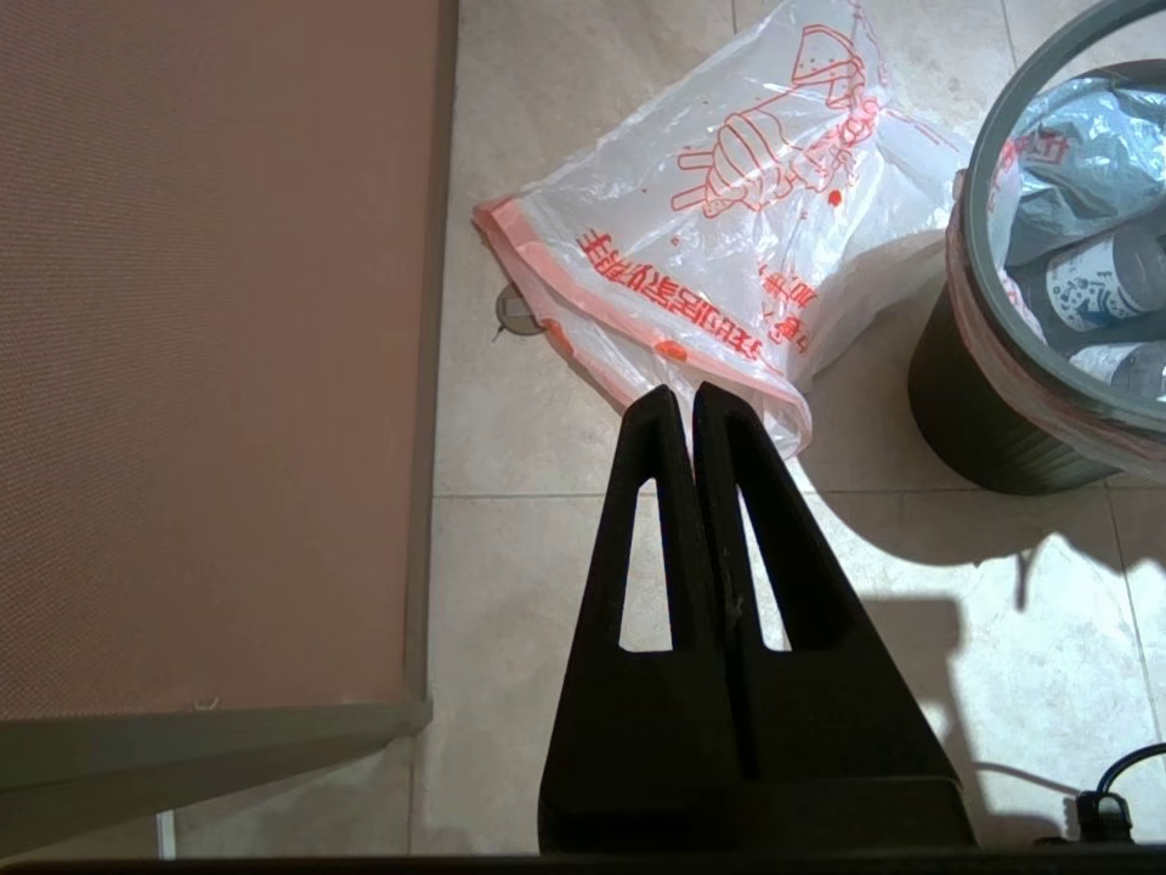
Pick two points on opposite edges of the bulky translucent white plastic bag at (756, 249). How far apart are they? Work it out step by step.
Real size ≈ 40.9 cm
Opposite edges: (583, 365), (938, 129)
Size in pixels = sqrt((938 - 583)^2 + (365 - 129)^2) = 426 px
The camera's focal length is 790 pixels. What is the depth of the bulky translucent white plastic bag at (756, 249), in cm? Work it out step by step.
Depth = focal length * real size / size in pixels = 790 * 40.9 / 426 = 75.8 cm
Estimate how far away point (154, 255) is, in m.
0.286
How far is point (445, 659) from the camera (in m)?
0.632
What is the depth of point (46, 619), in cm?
23.4
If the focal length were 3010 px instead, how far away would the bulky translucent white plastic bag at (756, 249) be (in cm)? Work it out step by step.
Depth = focal length * real size / size in pixels = 3010 * 40.9 / 426 = 289.0 cm
